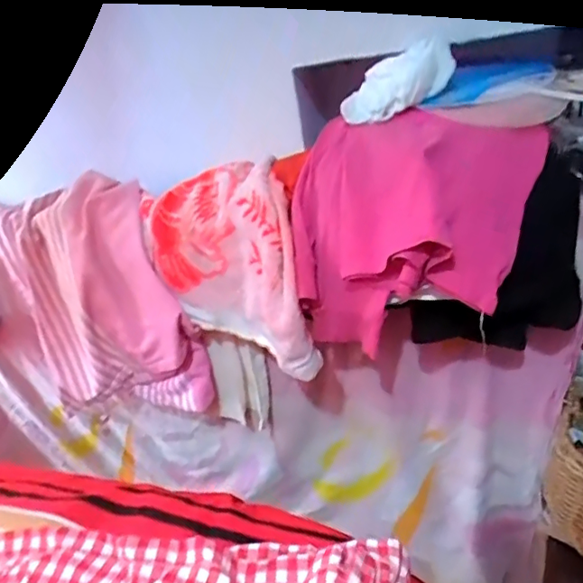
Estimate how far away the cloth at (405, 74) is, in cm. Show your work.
Opposite edges: (340, 113), (452, 55)
Physical span ≈ 14.4 cm
Span in the image = √((452 − 340)² + (113 − 55)²) = 126 px
Focal length ≈ 530 px
Depth = focal length × physical span ÷ span in the image = 530 × 14.4 ÷ 126 = 60.6 cm
